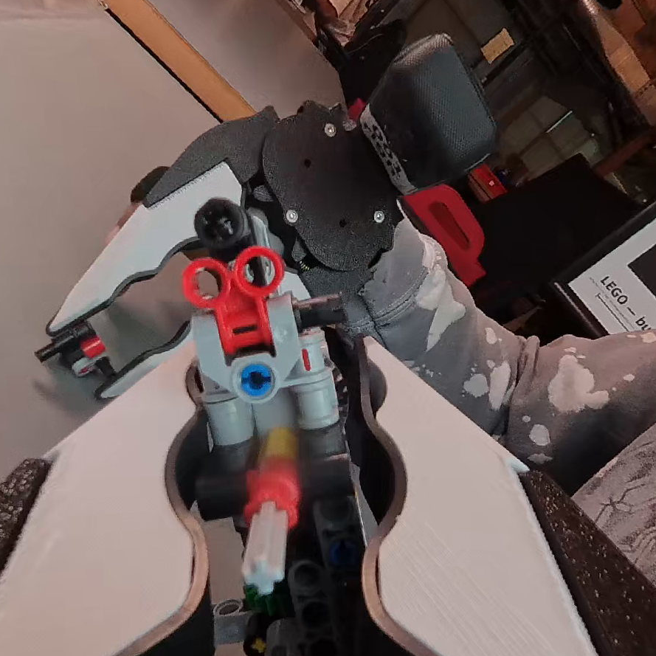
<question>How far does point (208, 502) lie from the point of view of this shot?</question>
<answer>Roughly 99 millimeters.</answer>
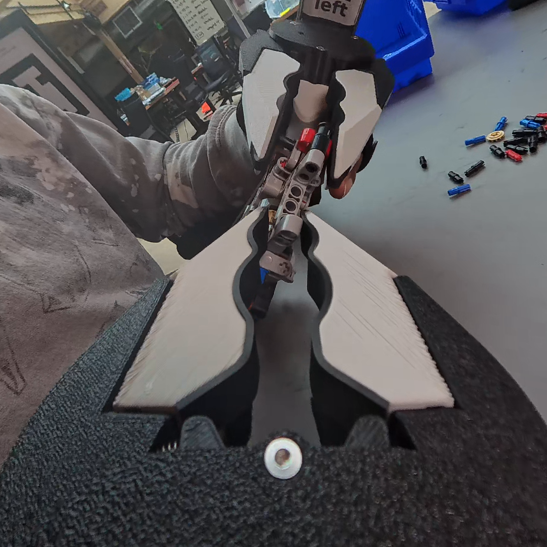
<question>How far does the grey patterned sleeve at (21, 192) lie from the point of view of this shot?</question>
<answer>Roughly 283 millimeters.</answer>
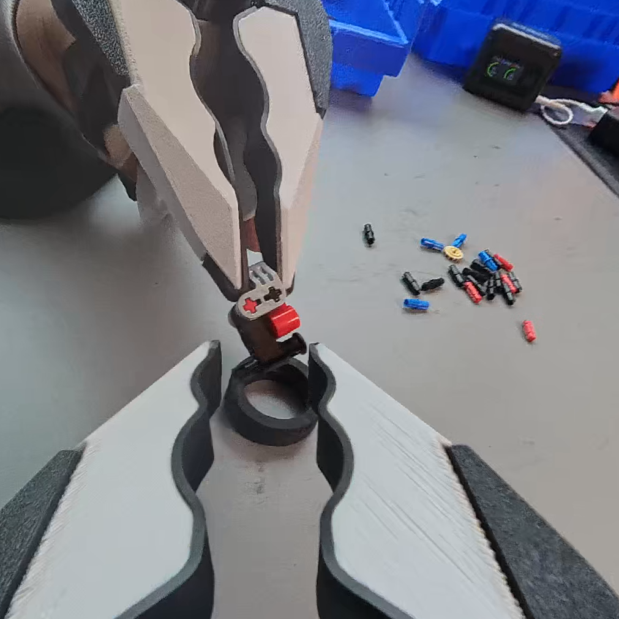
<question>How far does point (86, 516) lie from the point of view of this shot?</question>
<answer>Roughly 72 millimeters.</answer>
